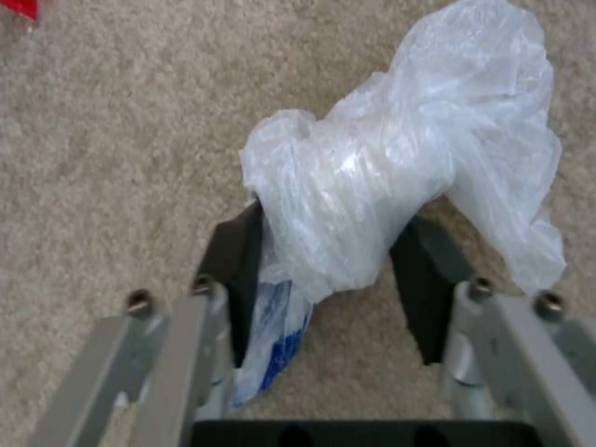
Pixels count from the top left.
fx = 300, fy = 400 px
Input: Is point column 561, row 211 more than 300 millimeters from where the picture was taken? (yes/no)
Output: No
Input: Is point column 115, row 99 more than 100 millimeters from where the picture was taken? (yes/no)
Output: Yes
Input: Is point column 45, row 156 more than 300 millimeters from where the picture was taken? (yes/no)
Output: No
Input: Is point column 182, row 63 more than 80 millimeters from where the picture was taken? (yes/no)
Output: Yes
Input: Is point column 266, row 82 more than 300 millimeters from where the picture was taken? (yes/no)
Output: No
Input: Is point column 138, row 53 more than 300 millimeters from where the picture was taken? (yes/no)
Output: No
